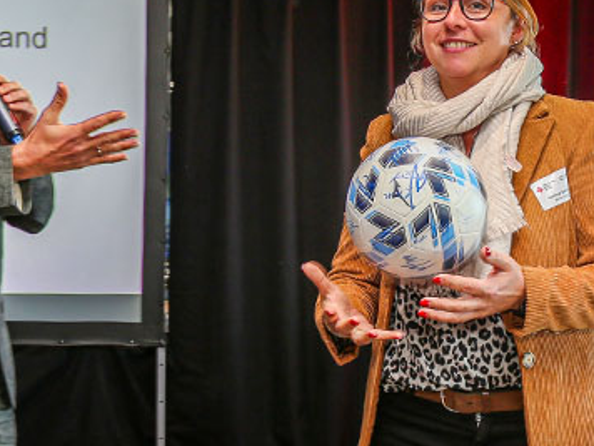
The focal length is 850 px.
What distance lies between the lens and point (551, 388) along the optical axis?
4.28 ft

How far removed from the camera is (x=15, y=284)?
2.72 metres

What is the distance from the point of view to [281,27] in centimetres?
316

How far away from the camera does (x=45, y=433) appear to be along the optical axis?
10.0 feet

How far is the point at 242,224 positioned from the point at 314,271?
1.74 meters

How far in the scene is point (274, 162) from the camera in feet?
10.3

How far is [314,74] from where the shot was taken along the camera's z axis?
3192 millimetres

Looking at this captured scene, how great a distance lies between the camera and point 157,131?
276 cm

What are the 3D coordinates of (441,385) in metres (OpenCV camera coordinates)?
(0.23, 0.25, 1.34)

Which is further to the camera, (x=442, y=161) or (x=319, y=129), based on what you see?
(x=319, y=129)

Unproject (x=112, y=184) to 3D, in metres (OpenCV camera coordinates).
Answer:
(-0.61, -0.13, 2.79)

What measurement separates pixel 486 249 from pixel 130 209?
1.77 m

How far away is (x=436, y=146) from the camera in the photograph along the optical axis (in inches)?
52.6

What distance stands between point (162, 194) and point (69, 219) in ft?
1.05

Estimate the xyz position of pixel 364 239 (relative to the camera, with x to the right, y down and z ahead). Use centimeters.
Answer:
(10, 3, 133)

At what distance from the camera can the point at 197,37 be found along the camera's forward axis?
309cm

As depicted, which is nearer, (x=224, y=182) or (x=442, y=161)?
(x=442, y=161)

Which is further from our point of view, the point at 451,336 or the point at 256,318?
the point at 256,318

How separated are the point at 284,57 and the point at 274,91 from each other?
4.9 inches

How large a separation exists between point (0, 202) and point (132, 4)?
156 centimetres

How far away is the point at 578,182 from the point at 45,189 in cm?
108
